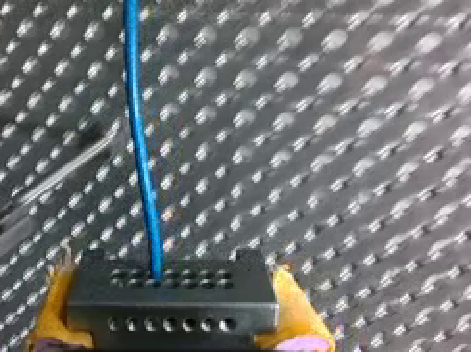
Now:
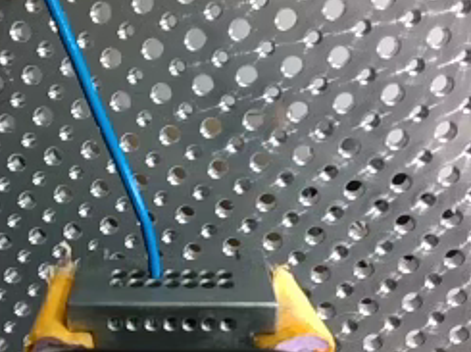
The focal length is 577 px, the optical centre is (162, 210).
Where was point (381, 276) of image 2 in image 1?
out of view
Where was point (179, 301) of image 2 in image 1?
moved
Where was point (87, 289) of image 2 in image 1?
on the gripper
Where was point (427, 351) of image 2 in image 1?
out of view
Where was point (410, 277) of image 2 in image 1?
out of view
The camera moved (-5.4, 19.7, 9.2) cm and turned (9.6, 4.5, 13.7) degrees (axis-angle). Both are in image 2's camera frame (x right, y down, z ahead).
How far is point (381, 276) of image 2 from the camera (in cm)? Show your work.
In image 1: out of view, so can't triangulate
Depth: about 28.0 cm
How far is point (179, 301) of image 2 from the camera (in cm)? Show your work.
In image 1: it moved, so can't triangulate
Depth: about 11.2 cm
